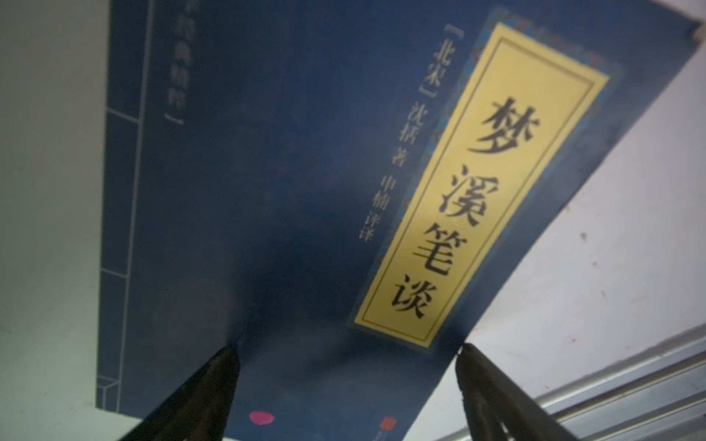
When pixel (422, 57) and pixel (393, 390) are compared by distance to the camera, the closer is pixel (422, 57).
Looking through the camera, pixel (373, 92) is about 6.7 centimetres away.
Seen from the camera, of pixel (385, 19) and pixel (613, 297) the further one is pixel (613, 297).
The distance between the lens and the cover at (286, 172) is 7.8 centimetres.
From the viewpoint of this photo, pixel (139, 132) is 7.5 centimetres away.
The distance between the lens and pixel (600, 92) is 6.3 centimetres.
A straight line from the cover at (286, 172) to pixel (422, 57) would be 4.8 centimetres long.
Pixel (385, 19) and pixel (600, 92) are 5.7 centimetres apart.
